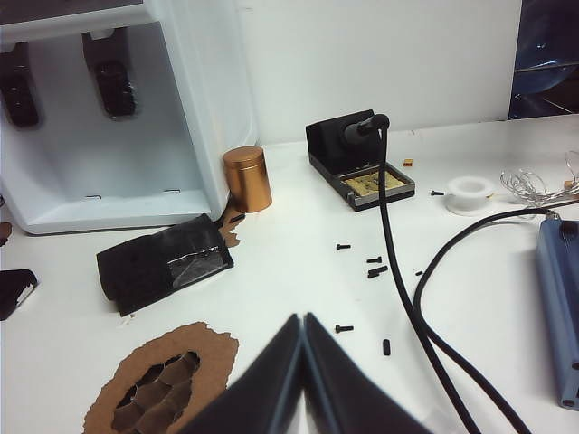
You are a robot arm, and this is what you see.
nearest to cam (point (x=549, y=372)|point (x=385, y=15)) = Point (x=549, y=372)
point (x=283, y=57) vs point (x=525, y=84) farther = Point (x=525, y=84)
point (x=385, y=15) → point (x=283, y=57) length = 0.15 meters
